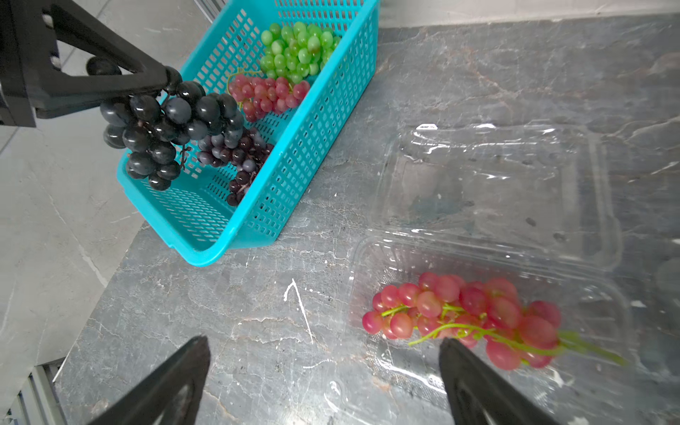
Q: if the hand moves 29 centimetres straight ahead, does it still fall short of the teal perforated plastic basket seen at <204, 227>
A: nope
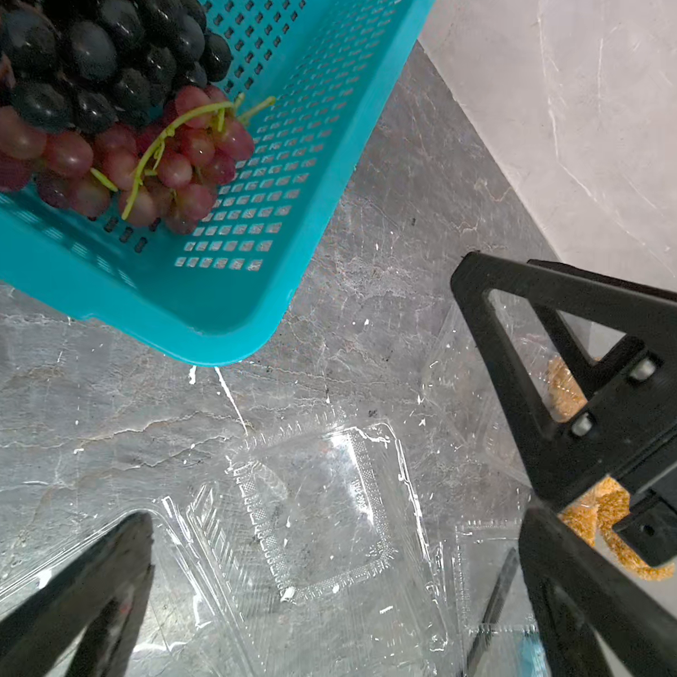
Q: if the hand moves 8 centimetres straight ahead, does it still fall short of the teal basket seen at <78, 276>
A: nope
